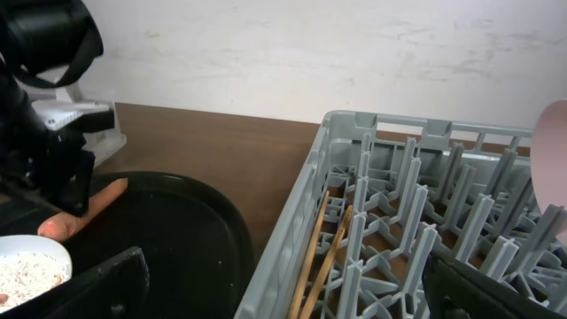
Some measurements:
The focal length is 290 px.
How far ahead of the fingertips is the wooden chopstick near <302, 282>, measured along the gripper's pointing direction (cm)? Leave out the unit.
11.6

Need to know: does aligning with the wooden chopstick near <302, 282> require a leftward move of the jaws? (Y/N)
N.

